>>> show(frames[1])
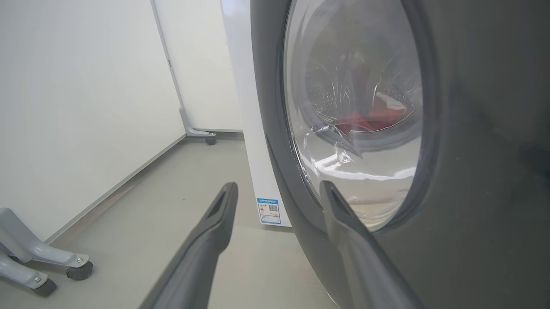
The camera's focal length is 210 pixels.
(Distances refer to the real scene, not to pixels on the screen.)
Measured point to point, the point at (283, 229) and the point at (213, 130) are 28.5 inches apart.
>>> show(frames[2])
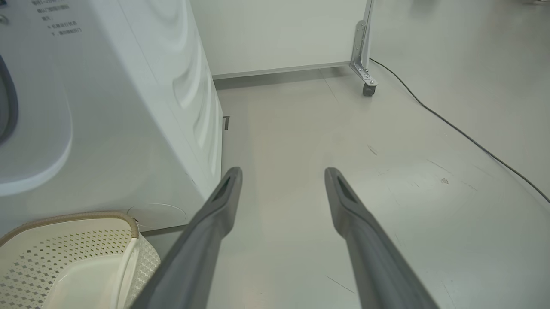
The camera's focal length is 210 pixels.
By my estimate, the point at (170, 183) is 13.9 inches from the camera.
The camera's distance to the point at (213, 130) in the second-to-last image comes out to 44.1 inches.
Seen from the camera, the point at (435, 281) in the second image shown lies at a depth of 14.7 inches.
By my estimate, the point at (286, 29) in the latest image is 28.5 inches from the camera.
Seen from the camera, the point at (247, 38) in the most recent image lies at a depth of 28.6 inches.
